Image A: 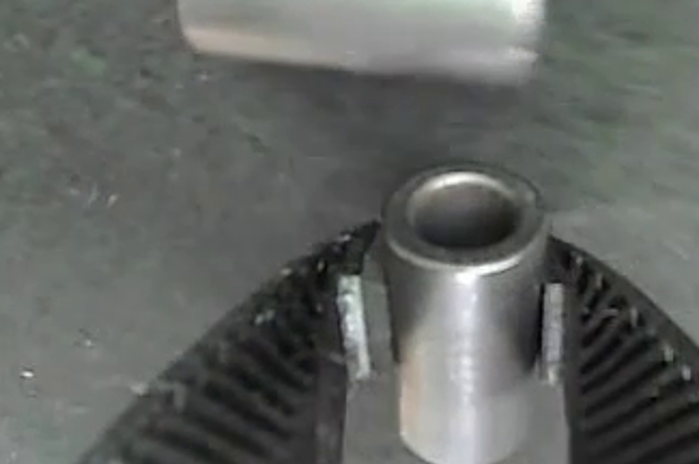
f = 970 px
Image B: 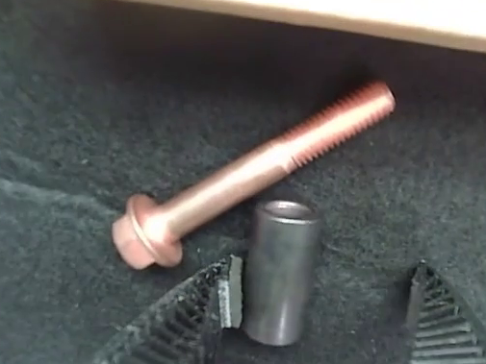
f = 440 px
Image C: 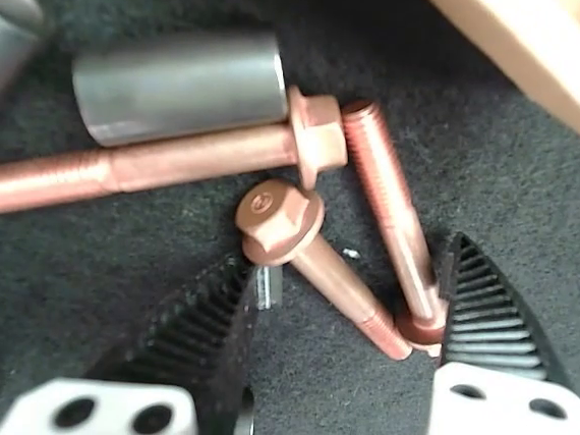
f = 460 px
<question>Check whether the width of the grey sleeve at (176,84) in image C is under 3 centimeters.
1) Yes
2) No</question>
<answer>1) Yes</answer>
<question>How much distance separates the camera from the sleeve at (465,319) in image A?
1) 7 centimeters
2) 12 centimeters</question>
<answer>2) 12 centimeters</answer>
